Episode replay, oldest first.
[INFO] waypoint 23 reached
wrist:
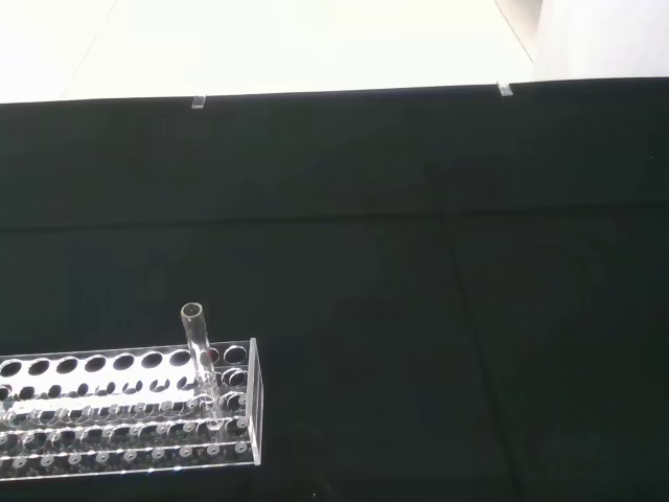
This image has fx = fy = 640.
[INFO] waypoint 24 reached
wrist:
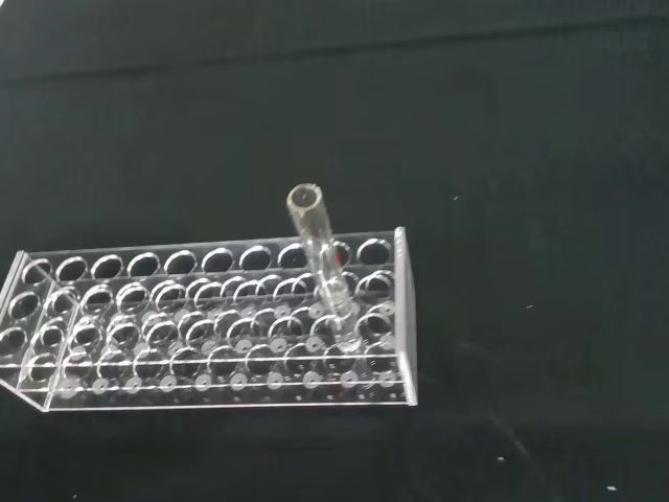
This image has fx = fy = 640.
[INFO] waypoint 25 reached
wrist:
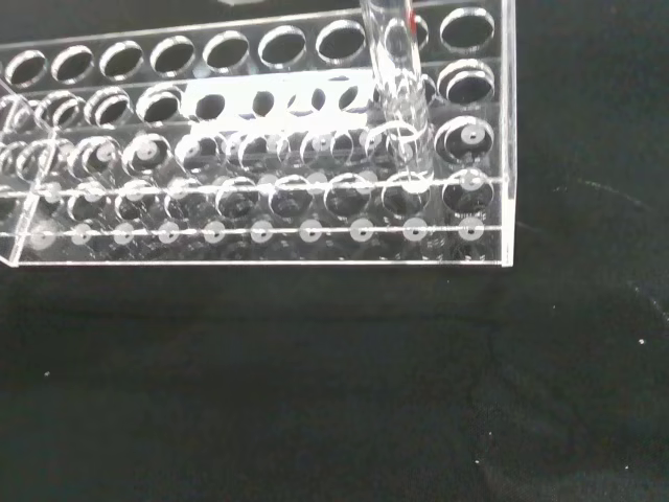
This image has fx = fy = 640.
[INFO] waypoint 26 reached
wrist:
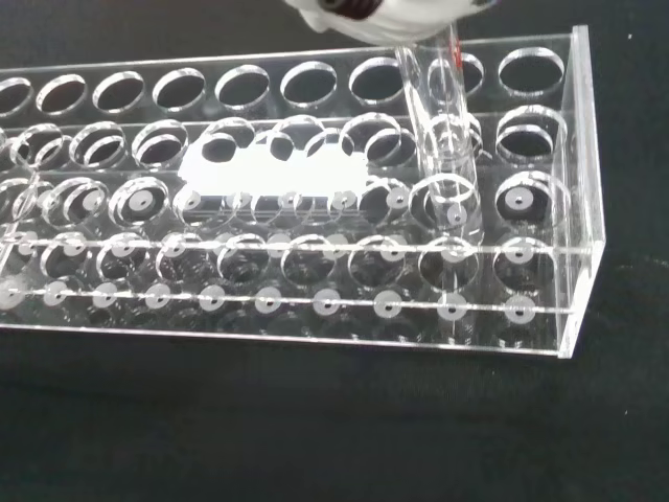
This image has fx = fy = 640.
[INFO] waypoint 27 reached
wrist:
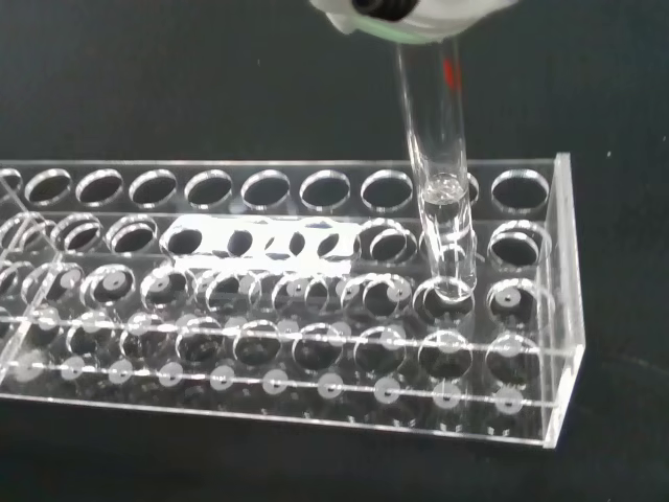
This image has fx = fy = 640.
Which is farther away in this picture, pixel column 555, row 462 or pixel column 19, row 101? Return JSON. {"result": "pixel column 19, row 101"}
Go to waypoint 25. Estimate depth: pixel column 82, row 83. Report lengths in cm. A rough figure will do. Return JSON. {"result_cm": 27}
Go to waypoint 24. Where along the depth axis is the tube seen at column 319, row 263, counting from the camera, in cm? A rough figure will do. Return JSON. {"result_cm": 33}
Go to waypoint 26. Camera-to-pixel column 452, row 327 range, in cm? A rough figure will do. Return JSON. {"result_cm": 23}
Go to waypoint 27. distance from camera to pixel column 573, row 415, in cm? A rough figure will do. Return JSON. {"result_cm": 25}
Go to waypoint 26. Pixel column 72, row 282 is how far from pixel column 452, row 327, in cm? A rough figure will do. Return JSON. {"result_cm": 14}
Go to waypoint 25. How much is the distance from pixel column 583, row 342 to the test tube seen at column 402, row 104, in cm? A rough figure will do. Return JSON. {"result_cm": 11}
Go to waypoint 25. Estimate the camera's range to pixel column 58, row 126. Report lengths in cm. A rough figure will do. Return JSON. {"result_cm": 28}
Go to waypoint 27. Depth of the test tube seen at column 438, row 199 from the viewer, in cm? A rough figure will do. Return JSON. {"result_cm": 21}
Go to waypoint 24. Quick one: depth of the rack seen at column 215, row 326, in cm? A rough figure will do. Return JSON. {"result_cm": 38}
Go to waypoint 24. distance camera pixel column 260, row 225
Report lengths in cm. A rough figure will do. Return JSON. {"result_cm": 48}
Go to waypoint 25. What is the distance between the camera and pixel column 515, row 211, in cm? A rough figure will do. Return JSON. {"result_cm": 28}
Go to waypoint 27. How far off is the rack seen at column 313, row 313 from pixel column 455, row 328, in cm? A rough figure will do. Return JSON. {"result_cm": 5}
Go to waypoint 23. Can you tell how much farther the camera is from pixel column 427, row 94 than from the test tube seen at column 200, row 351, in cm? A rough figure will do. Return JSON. {"result_cm": 52}
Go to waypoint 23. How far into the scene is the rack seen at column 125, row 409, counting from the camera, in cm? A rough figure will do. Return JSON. {"result_cm": 54}
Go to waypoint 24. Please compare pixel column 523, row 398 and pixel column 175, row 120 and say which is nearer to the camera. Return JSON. {"result": "pixel column 523, row 398"}
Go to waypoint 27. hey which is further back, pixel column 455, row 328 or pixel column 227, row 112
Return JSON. {"result": "pixel column 227, row 112"}
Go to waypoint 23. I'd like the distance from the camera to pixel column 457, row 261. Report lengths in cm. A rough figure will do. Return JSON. {"result_cm": 74}
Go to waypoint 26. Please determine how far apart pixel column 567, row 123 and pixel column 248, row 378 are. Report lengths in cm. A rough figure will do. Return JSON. {"result_cm": 14}
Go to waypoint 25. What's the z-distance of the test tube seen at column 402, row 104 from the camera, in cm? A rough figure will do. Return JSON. {"result_cm": 23}
